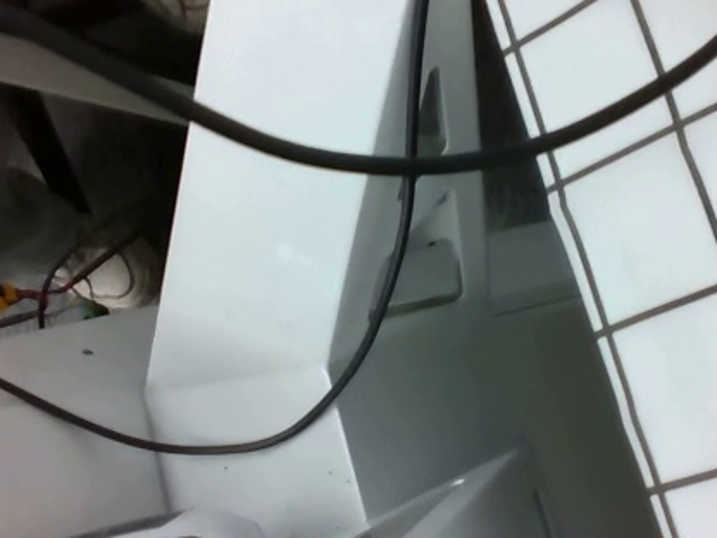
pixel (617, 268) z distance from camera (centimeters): 31.8
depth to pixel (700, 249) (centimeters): 30.5
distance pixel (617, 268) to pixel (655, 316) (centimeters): 2.2
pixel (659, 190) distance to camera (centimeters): 31.8
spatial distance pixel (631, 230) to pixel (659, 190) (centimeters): 1.5
